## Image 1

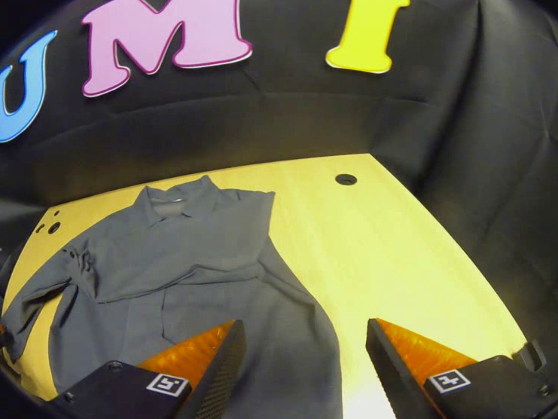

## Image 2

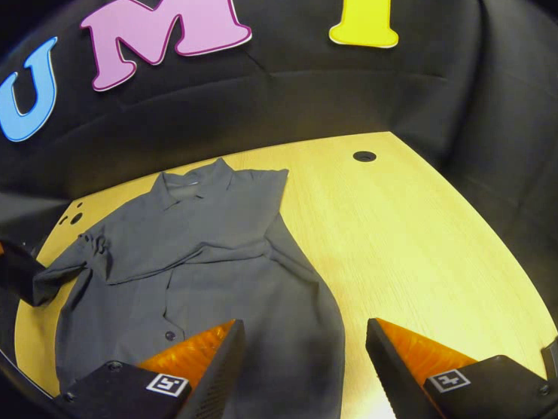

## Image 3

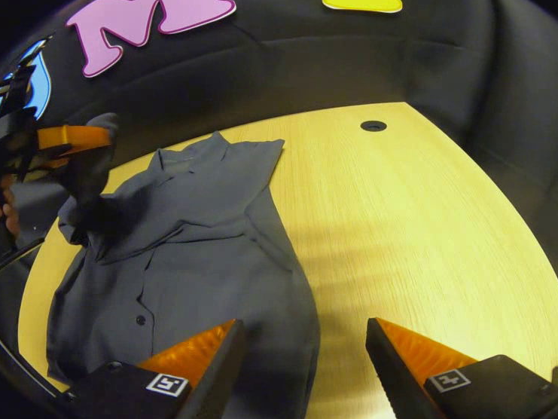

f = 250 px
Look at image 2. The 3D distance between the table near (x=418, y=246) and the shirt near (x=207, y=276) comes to 13.0 in.
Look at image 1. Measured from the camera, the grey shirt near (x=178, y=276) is 13.9 in away.
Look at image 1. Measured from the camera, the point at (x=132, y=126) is 18.1 in away.
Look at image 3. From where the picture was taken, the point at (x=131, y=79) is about 15.6 in away.
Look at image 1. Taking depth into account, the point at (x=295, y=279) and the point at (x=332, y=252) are 3.9 in apart.
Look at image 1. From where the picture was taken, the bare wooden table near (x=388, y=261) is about 15.1 in away.
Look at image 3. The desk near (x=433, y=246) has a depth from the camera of 9.6 in.
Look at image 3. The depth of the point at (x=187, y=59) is 15.2 in.
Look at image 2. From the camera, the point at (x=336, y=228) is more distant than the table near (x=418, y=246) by 2.5 in.
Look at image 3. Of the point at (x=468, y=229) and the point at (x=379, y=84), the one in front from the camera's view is the point at (x=468, y=229).
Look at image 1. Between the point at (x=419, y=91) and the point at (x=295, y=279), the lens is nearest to the point at (x=295, y=279).
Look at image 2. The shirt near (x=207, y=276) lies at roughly 13.5 in from the camera.
